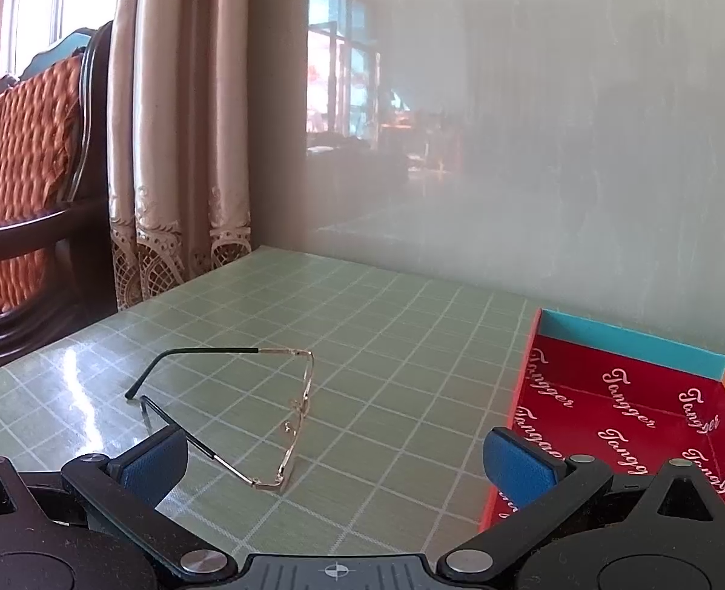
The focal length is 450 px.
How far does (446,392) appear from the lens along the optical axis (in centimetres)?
30.0

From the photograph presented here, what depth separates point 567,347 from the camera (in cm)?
30.2

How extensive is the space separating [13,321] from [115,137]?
0.320 m

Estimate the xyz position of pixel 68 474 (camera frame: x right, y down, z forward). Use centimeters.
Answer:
(-6.1, 3.7, 7.5)

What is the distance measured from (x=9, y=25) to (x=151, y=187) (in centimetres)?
148.7

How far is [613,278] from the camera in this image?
46.2 centimetres

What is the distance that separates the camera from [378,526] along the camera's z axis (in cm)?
19.1

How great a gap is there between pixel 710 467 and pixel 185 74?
0.688 meters

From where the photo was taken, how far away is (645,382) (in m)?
0.281

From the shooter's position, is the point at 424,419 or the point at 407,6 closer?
the point at 424,419

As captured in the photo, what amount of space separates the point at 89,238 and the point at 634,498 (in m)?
0.720

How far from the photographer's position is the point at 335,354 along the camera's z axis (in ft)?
1.120

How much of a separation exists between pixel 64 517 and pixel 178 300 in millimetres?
363

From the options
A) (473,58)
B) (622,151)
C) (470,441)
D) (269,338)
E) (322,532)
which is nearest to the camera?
(322,532)

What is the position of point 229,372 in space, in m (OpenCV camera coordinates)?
(-0.093, 0.054, 0.305)

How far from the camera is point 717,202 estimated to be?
37.8 cm

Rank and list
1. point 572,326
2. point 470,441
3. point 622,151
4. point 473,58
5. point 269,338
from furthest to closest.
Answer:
point 473,58 → point 622,151 → point 269,338 → point 572,326 → point 470,441

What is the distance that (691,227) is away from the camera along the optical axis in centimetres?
40.2

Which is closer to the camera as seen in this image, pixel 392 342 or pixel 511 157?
pixel 392 342

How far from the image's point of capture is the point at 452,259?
0.549 m

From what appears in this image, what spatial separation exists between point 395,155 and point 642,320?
357mm

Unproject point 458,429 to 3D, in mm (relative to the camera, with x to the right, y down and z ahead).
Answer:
(59, 80, 262)

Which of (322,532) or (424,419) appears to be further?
(424,419)
